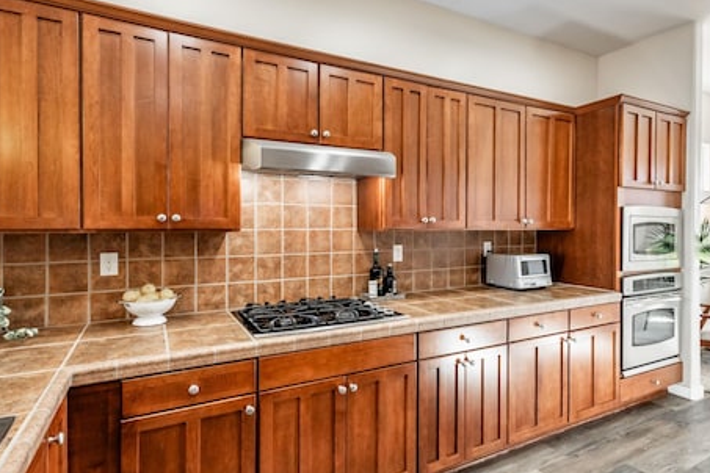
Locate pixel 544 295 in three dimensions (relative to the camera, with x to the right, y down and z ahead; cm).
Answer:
(129, 40, 285)

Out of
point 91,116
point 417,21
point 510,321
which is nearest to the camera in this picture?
point 91,116

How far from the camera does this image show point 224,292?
225 centimetres

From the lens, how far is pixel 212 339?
1.72m

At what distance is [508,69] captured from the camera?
11.0 ft

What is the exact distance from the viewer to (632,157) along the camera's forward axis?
303cm

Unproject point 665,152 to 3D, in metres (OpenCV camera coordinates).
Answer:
(2.39, -0.65, 3.23)

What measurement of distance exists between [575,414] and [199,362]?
8.16 ft

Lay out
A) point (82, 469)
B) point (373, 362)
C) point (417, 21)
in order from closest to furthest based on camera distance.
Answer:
point (82, 469) → point (373, 362) → point (417, 21)

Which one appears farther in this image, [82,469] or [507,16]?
[507,16]

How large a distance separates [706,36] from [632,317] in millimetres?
2592

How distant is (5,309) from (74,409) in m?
0.65

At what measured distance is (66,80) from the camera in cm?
161

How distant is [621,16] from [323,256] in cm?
292

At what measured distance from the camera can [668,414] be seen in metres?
3.15

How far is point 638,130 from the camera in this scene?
10.1 feet

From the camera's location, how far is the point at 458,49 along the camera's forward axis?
122 inches

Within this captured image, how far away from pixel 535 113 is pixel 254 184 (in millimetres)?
2108

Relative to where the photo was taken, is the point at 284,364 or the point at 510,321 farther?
the point at 510,321

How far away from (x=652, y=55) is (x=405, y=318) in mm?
3268

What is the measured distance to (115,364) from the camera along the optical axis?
1430 millimetres

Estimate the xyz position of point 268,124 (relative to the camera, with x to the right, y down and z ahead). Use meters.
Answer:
(-0.44, -0.57, 2.04)

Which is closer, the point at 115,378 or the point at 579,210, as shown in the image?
the point at 115,378
